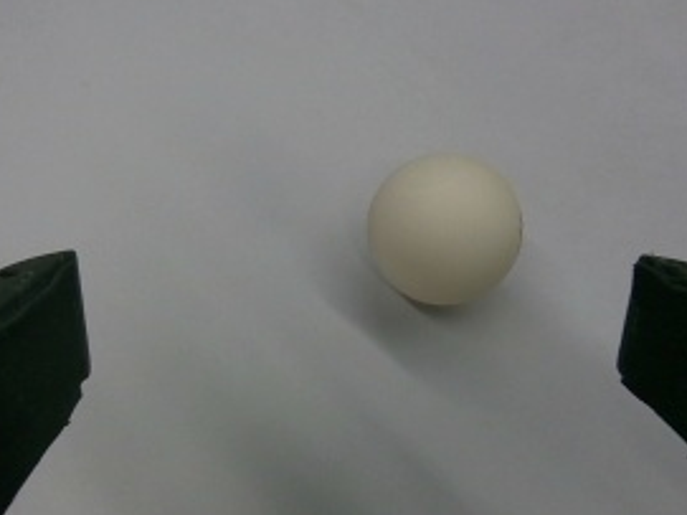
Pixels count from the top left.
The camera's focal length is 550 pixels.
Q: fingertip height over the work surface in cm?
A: 4.2 cm
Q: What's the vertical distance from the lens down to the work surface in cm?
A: 14.2 cm
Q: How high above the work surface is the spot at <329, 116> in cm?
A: 0.0 cm
